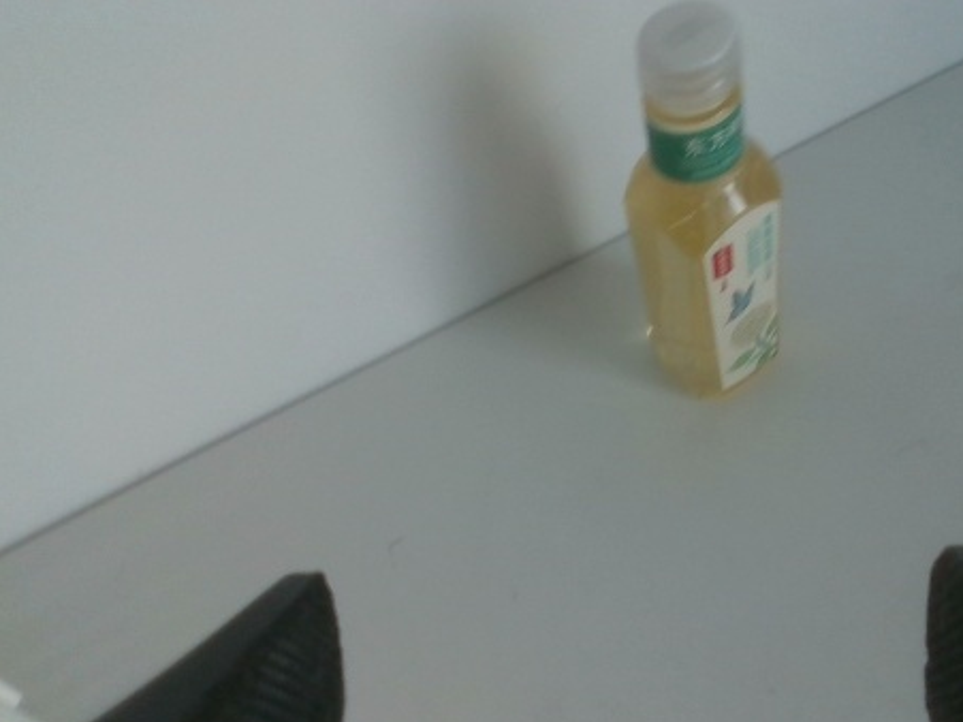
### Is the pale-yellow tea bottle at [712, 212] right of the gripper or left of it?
right

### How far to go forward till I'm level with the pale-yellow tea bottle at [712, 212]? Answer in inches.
around 12 inches

